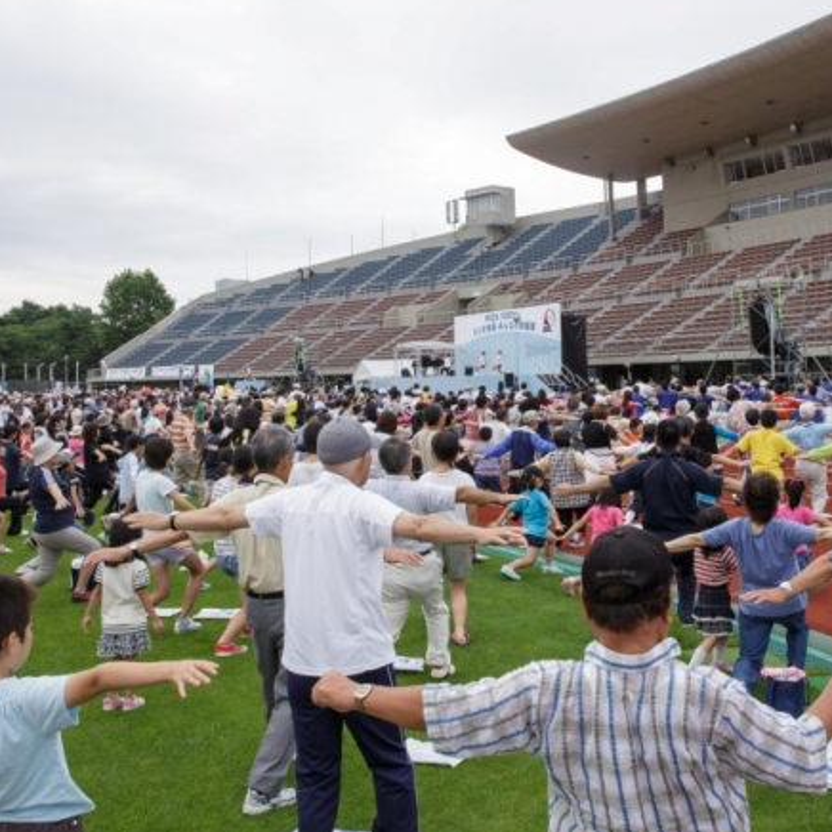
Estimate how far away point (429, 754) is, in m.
5.102
